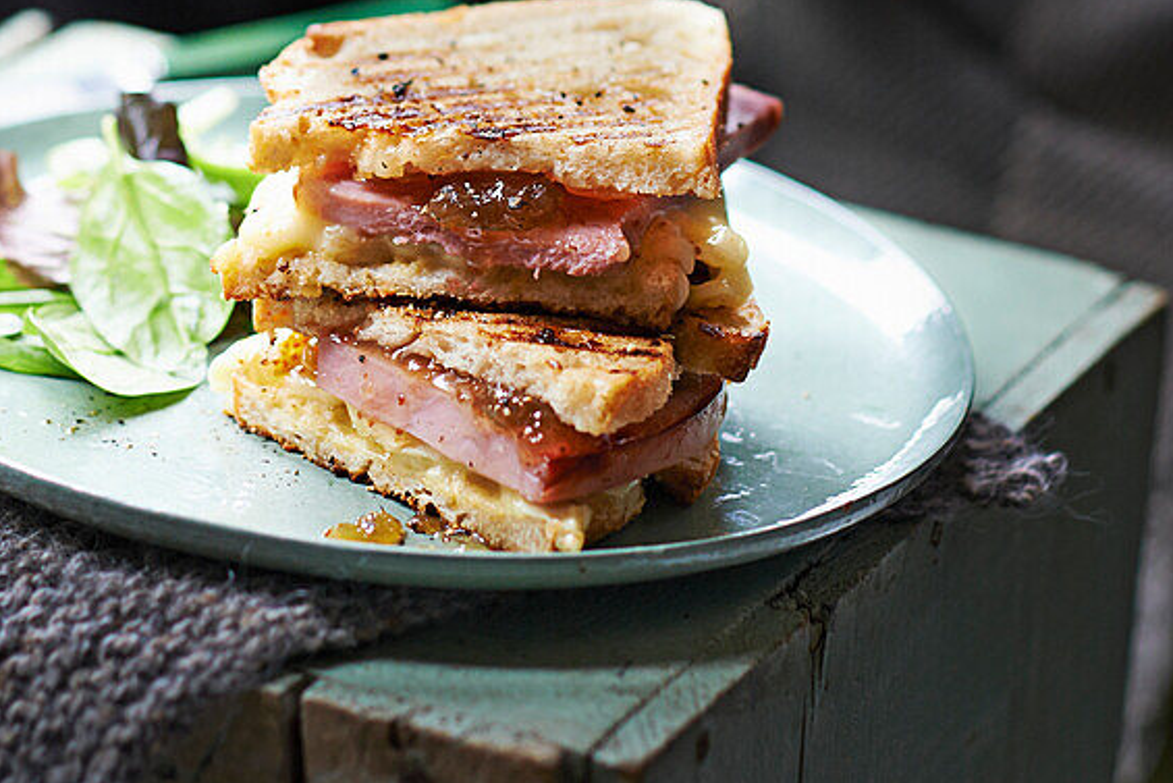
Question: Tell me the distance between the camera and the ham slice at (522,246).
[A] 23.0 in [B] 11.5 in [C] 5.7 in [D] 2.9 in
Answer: A

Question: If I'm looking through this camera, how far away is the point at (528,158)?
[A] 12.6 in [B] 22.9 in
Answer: B

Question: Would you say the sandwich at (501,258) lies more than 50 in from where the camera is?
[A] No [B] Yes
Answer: A

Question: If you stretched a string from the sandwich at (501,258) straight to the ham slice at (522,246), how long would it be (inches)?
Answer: 0.2 in.

